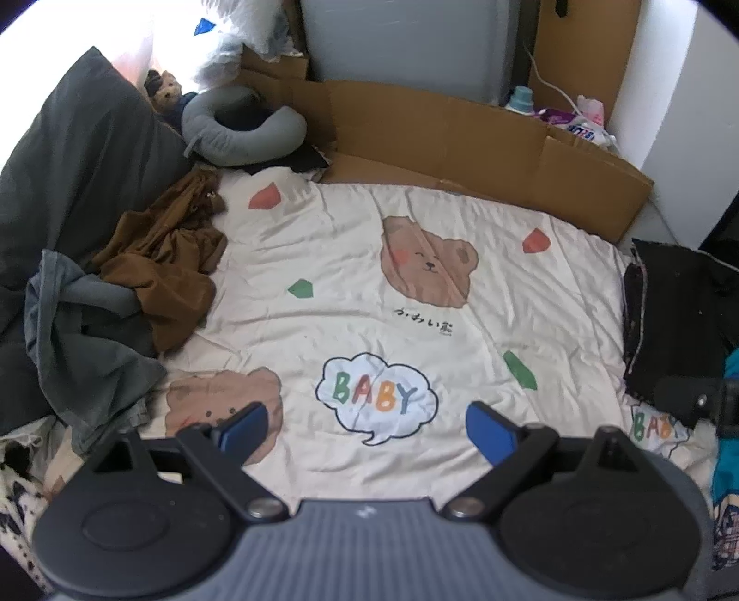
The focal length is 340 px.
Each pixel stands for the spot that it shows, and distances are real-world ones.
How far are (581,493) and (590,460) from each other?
17 mm

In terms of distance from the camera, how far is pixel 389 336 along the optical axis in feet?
1.810

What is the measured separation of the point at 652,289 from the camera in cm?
44.1

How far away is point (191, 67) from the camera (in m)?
0.584

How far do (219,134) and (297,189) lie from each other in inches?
9.09

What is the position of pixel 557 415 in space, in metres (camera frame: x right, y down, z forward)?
(0.298, 0.143, 0.461)

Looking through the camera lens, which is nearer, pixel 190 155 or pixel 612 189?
pixel 612 189

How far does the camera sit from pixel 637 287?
486 mm

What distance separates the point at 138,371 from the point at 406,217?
1.931ft

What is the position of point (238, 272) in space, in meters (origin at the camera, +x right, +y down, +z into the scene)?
(-0.255, -0.103, 0.630)

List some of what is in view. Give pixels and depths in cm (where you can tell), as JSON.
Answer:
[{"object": "dark grey pillow", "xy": [78, 152]}, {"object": "folded black garment", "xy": [670, 314]}, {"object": "crumpled brown garment", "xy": [161, 263], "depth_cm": 54.7}, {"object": "small plush bear", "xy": [166, 87], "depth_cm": 57.2}, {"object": "grey garment", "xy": [78, 324], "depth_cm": 40.7}, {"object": "cream bear-print quilt", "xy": [369, 287], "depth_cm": 59.8}]

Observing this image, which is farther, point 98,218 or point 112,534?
point 98,218

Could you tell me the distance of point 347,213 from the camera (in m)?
0.685

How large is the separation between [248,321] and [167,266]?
0.634ft

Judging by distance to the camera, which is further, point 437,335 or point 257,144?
point 257,144

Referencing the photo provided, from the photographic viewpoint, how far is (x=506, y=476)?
6.9 centimetres

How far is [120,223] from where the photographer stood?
0.516 m

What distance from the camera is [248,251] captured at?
0.650 metres
